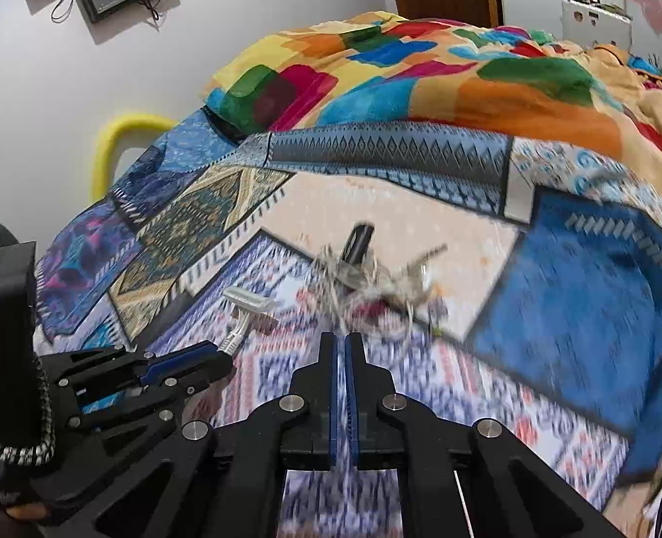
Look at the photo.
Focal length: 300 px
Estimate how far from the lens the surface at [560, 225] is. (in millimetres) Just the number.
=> 209
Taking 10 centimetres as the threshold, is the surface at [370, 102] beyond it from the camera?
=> yes
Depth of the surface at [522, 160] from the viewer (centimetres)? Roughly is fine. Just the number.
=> 22
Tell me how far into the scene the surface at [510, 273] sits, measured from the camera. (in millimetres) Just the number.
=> 174
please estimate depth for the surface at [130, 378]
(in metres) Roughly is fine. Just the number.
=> 0.15
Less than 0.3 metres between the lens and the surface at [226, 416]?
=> yes
